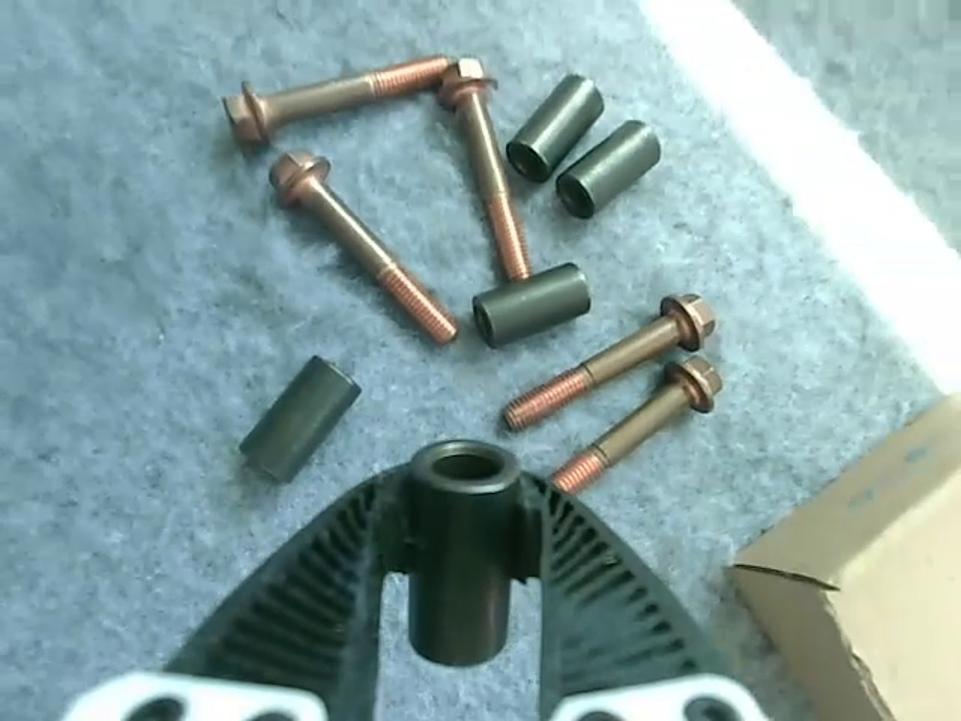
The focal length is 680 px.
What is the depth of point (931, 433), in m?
0.21
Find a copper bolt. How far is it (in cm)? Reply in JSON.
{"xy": [298, 173], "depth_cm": 20.3}
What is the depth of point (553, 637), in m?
0.09
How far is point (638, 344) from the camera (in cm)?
21.7
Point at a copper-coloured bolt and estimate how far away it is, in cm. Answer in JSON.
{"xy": [692, 383], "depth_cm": 21.3}
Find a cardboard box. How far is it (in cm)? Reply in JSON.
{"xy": [876, 627], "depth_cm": 21.2}
